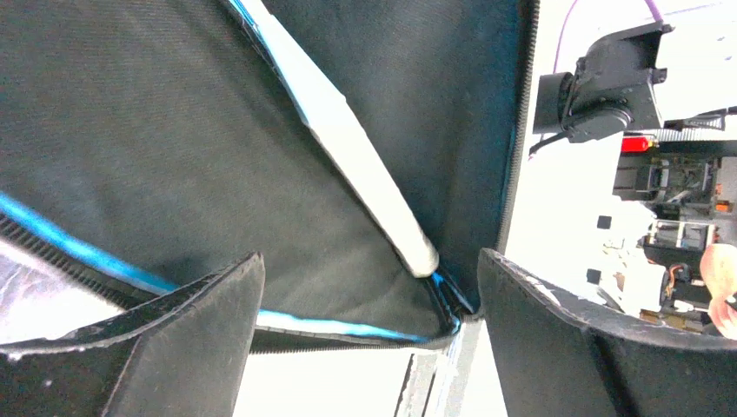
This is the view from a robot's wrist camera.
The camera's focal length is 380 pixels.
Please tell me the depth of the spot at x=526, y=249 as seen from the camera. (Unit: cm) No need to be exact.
Roughly 50cm.

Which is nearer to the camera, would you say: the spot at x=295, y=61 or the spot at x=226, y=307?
The spot at x=226, y=307 is closer to the camera.

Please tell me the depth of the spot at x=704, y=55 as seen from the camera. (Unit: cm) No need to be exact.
I'd say 28cm.

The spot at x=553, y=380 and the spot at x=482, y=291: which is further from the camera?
The spot at x=482, y=291 is further away.

